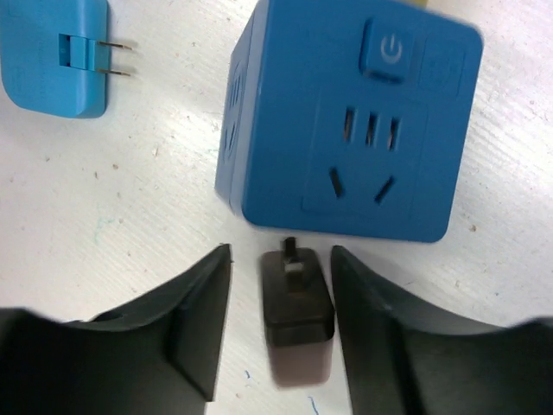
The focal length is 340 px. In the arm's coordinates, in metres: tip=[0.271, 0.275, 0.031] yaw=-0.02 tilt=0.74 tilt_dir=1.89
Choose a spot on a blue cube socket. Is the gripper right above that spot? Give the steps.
Blue cube socket: pixel (350, 94)
Where the gripper would land: (292, 241)
Offset right in the picture: about 0.033 m
Offset up in the picture: about 0.060 m
Picture right, in the arm's axes = (cos(yaw), sin(yaw)) = (cos(-0.02), sin(-0.02)) = (1.000, -0.020)
Picture up, in the arm's axes = (-sin(yaw), cos(yaw)) = (0.020, 1.000)
Move = offset right * picture right + offset up * picture up = 0.033 * (1.000, -0.020) + 0.060 * (0.020, 1.000) = (0.034, 0.059) m
New position = tip + move = (0.271, 0.275) + (0.034, 0.059) = (0.305, 0.334) m
Distance to move = sqrt(0.034^2 + 0.059^2) = 0.068 m
Lined up (within 0.02 m)? 0.068 >= 0.02, so no
